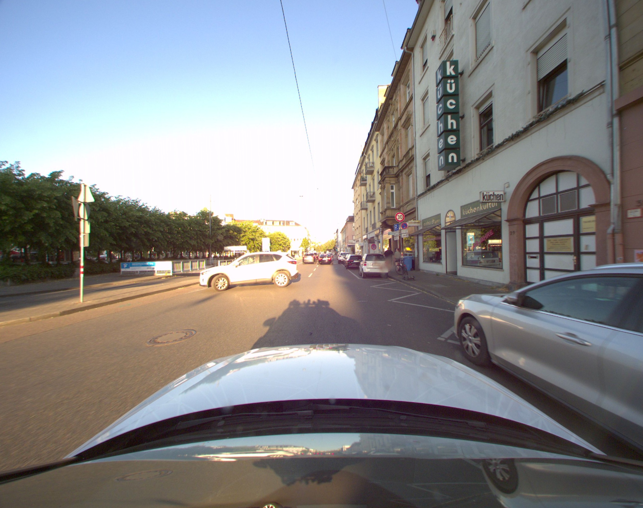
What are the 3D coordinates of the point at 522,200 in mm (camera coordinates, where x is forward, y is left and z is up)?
(8034, -6573, 1730)

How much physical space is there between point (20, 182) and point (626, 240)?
2768cm

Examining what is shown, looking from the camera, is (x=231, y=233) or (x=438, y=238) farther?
(x=231, y=233)

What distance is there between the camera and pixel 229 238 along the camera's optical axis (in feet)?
137

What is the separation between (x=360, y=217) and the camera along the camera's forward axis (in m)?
49.8

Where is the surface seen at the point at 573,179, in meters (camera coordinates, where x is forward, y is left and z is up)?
(6.54, -6.73, 1.96)

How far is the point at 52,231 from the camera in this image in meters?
15.2

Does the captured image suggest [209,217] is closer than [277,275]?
No

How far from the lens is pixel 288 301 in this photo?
786cm

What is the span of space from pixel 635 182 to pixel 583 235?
5.48ft

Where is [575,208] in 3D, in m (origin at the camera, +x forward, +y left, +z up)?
(6.50, -6.73, 1.16)

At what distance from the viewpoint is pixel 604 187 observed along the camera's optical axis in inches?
219

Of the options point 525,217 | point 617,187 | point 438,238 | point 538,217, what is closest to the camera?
point 617,187

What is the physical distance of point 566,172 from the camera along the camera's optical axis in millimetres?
6737

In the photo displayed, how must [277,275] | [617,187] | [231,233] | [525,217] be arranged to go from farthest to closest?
[231,233], [277,275], [525,217], [617,187]

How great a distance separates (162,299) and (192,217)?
105 feet

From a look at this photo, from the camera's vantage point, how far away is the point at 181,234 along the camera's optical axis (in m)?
32.5

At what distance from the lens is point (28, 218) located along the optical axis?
13808 millimetres

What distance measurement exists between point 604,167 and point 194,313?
1065 cm

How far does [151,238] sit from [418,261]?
2727 cm

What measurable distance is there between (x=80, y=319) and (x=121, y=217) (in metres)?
21.8

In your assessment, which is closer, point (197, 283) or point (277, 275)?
point (277, 275)

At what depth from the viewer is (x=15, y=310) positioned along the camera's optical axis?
7.47m
